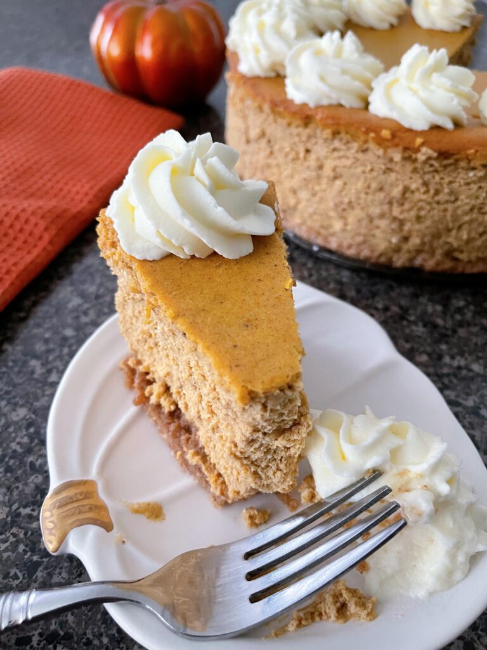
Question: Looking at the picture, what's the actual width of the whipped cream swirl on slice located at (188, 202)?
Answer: 5.0 cm

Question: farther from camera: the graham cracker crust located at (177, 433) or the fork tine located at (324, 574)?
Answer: the graham cracker crust

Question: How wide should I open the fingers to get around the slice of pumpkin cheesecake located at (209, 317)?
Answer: 5.3 cm

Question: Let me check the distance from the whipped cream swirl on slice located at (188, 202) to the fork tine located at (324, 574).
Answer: 11.7 cm

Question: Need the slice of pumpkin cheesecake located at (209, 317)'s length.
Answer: 11.3 cm

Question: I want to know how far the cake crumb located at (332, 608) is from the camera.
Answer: 24.8 cm

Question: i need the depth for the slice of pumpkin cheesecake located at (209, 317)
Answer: 26.5 cm

